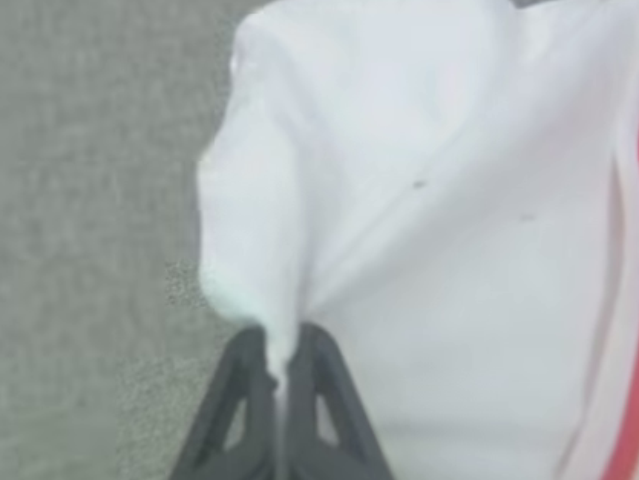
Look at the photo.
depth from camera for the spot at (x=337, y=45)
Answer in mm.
The spot at (x=337, y=45) sits about 154 mm away.
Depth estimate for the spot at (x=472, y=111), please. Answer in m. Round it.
0.15 m, roughly.
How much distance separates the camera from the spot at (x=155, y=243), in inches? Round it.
The depth is 6 in.
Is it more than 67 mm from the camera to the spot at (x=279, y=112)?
Yes.
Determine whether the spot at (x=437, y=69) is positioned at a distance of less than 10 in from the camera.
Yes.
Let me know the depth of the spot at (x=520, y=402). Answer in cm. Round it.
Close to 13 cm.
